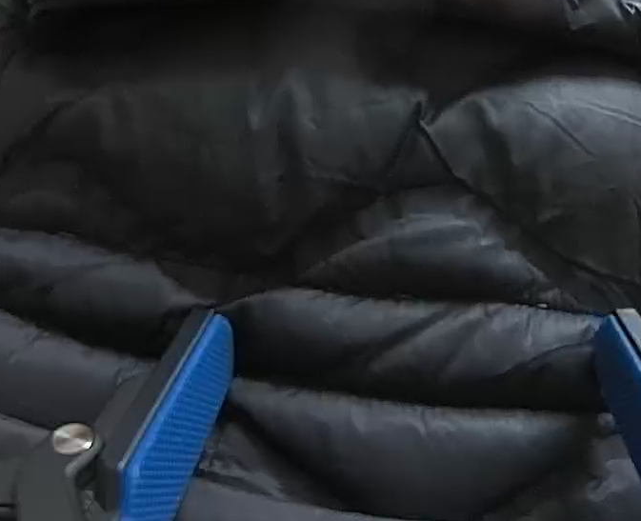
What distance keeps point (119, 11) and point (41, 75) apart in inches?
1.09

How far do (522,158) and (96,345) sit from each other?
4.09 inches

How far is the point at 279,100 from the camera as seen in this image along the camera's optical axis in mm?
131

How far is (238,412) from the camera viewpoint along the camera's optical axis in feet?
0.385

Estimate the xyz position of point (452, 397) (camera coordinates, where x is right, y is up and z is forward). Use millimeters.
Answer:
(26, -28, 116)

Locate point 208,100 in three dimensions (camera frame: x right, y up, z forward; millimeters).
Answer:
(-27, 36, 131)

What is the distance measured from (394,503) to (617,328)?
54 mm

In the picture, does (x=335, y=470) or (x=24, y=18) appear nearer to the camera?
(x=335, y=470)

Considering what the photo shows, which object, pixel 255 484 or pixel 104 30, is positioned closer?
pixel 255 484

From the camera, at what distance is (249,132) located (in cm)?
12.8

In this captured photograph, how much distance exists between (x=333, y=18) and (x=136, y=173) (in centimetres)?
6.4

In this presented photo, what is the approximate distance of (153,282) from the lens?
4.90 inches

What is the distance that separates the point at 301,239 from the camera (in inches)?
5.11

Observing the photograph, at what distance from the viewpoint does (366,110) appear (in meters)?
0.130

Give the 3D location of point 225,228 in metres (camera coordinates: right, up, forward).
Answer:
(-0.021, 0.007, 0.128)

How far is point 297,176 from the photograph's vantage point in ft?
0.413

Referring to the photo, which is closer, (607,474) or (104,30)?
(607,474)

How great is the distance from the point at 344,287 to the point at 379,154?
0.097ft

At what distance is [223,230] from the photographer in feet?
0.422

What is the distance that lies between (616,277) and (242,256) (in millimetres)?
86

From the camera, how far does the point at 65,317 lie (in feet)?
0.404
